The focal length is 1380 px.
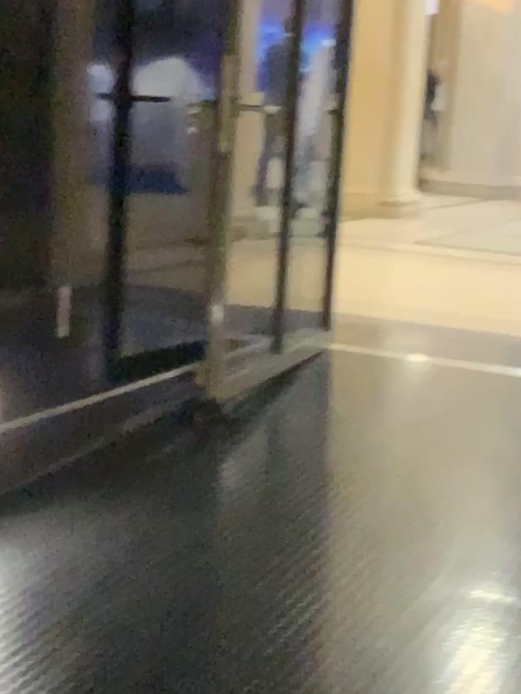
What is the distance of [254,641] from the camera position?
3.23m

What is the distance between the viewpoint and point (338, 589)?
353 centimetres

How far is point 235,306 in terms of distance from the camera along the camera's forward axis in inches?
196

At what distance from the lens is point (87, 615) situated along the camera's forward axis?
3335 mm

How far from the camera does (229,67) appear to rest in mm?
4712

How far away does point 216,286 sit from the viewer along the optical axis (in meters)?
4.92

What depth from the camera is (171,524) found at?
12.9 ft
